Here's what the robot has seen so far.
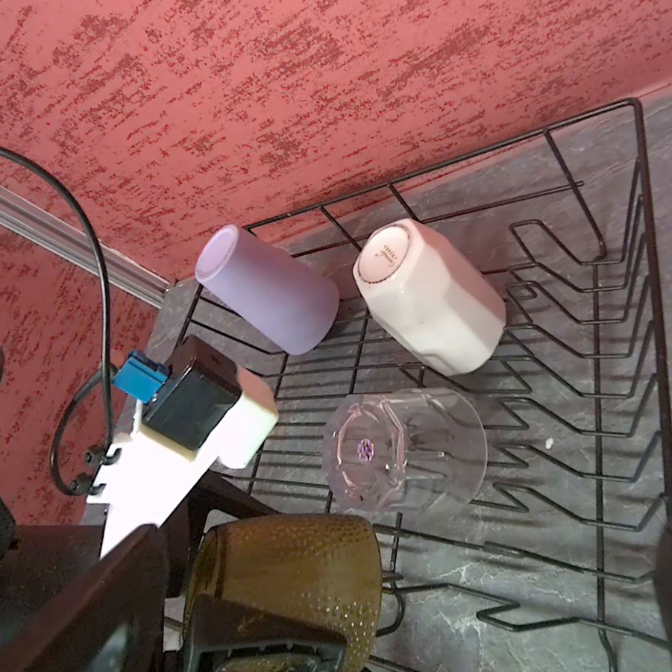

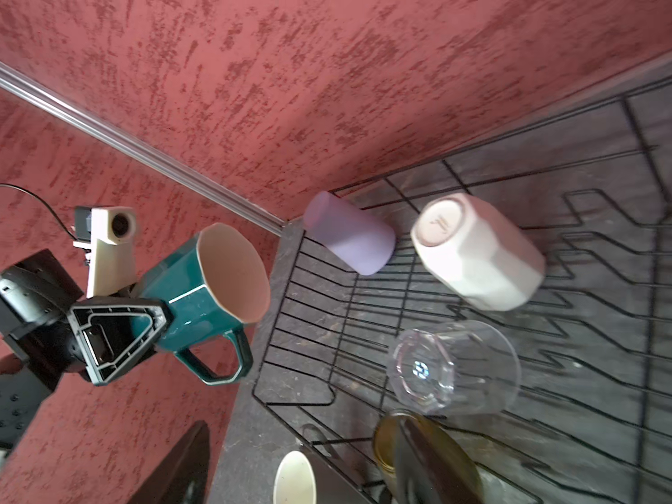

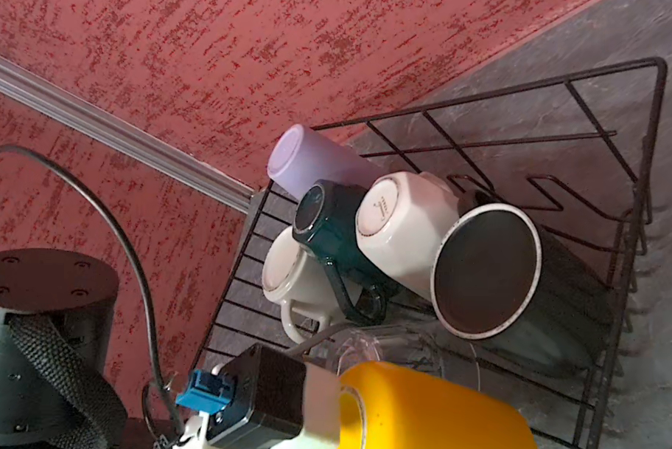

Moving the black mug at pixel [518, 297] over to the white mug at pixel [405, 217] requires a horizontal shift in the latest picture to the left.
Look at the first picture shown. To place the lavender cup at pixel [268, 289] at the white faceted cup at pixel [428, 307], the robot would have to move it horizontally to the right in the image.
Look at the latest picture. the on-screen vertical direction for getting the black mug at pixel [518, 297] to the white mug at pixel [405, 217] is up
